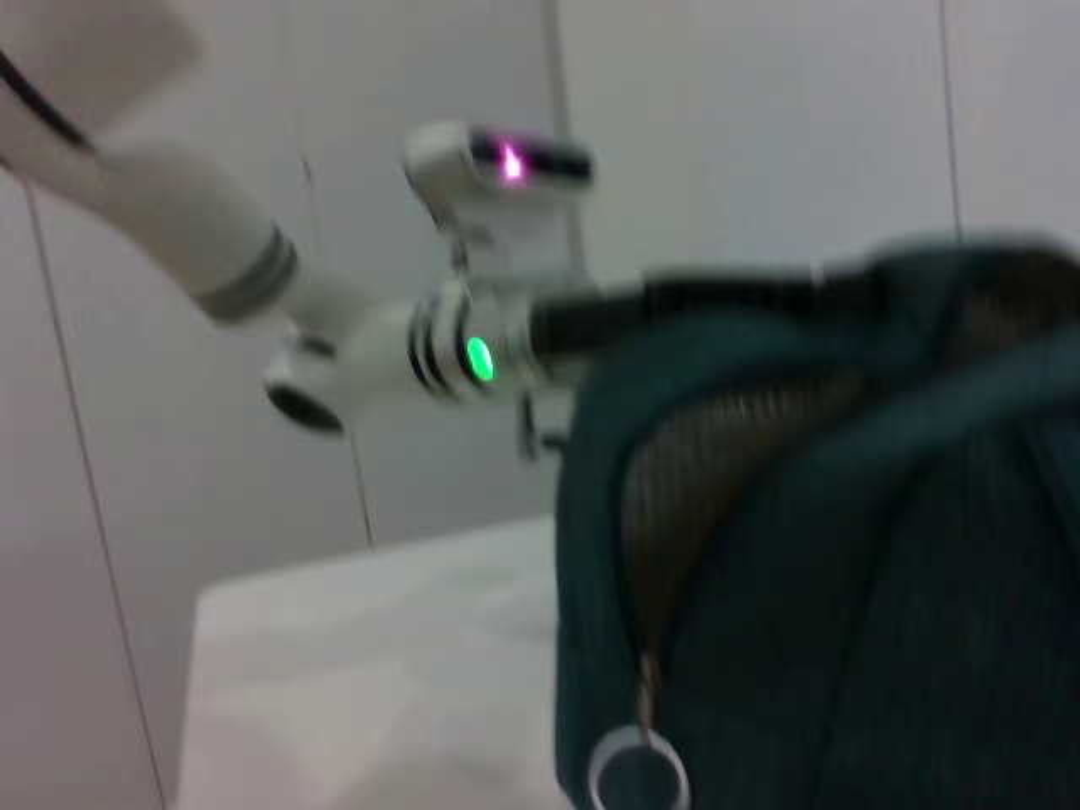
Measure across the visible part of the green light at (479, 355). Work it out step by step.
Physical size ≈ 2.1 cm
Opposite edges: (473, 337), (488, 380)
Apparent size = sqrt((488 - 473)^2 + (380 - 337)^2) = 46 px
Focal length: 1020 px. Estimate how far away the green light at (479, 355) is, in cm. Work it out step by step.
Distance = focal length * physical size / apparent size = 1020 * 2.1 / 46 = 46.6 cm
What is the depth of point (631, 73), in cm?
131.2
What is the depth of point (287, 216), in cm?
150.5
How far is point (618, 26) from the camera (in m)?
1.329
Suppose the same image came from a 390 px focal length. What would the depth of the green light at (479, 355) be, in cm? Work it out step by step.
Distance = focal length * physical size / apparent size = 390 * 2.1 / 46 = 17.8 cm
